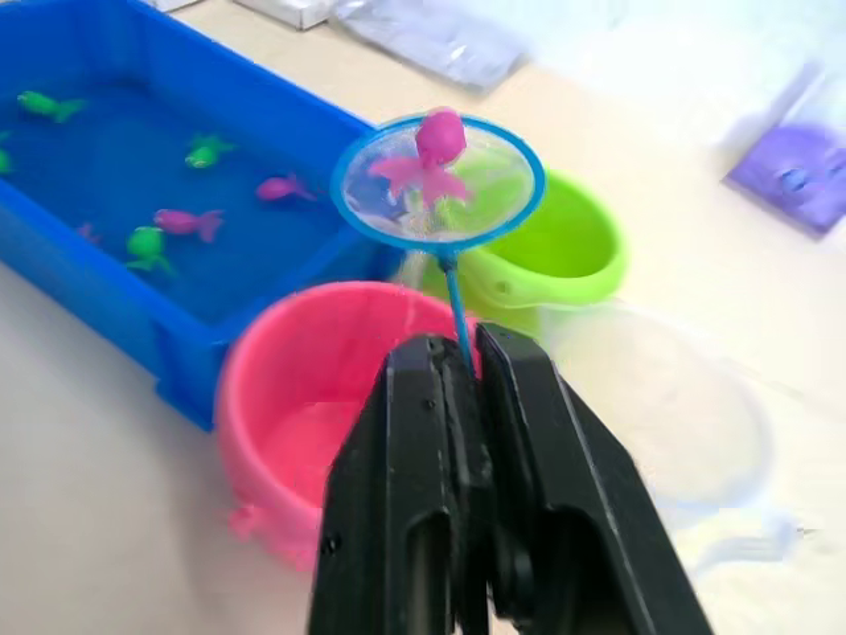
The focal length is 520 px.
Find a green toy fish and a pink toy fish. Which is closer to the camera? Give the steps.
Green toy fish: pixel (146, 244), depth: about 30.3 cm
Pink toy fish: pixel (442, 142), depth: about 18.4 cm
Compare the depths: 18.4 < 30.3
Answer: pink toy fish
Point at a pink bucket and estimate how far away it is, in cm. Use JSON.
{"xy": [309, 396], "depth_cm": 25.1}
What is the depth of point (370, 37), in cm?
59.7
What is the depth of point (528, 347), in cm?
7.8
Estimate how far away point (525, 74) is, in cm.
65.0
